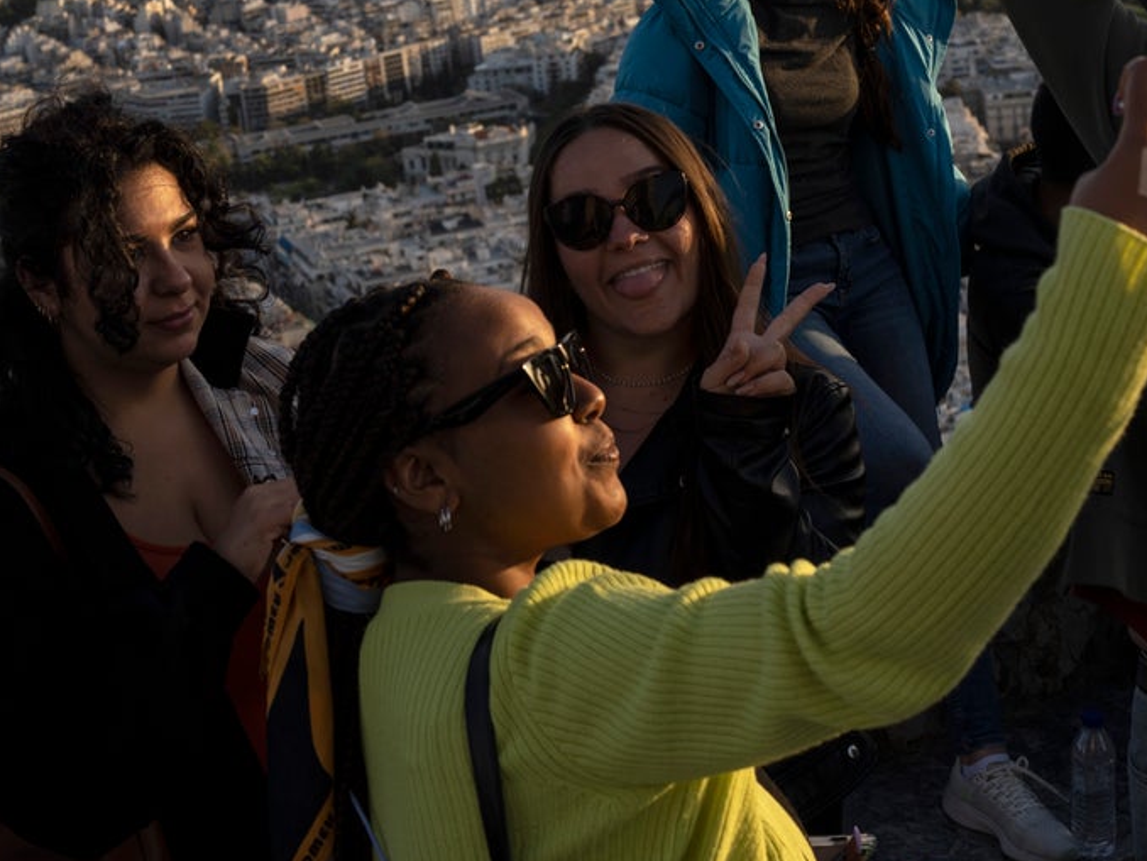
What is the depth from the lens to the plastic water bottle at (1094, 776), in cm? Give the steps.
Edge pixels: (1094, 714), (1093, 857)
Actual size across the line of sight ≈ 15.3 cm
Apparent size = √((1094 - 1093)² + (857 - 714)²) = 143 px
Focal length ≈ 1790 px
Distance from the camera = focal length × actual size / apparent size = 1790 × 15.3 / 143 = 191.5 cm
